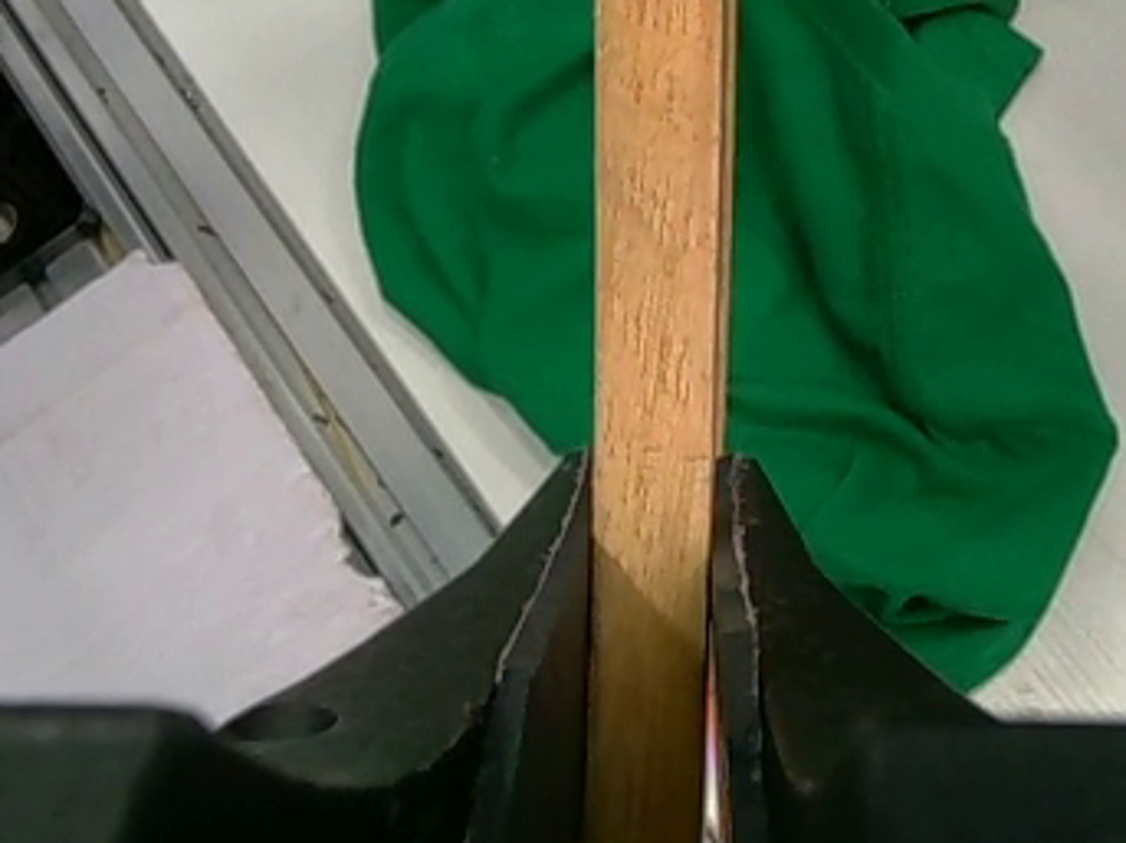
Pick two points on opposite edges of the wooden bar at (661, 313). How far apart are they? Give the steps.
Actual size: about 1.1 cm
Edges: (598, 313), (726, 315)
Apparent size = sqrt((726 - 598)^2 + (315 - 313)^2) = 128 px
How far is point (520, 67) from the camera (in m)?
0.434
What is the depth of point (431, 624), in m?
0.093
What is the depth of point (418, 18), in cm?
49.8
